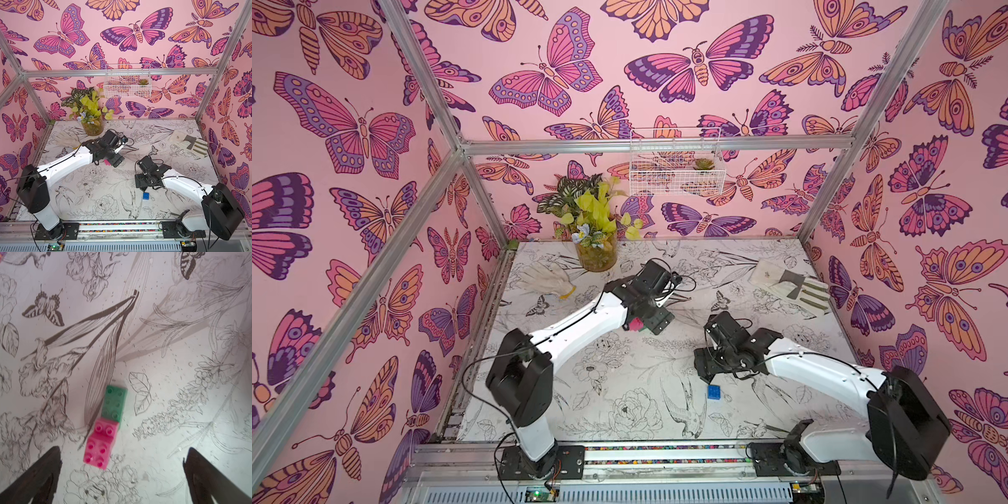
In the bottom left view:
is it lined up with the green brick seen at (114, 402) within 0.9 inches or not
No
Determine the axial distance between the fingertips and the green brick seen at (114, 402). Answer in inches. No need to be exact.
Approximately 4 inches
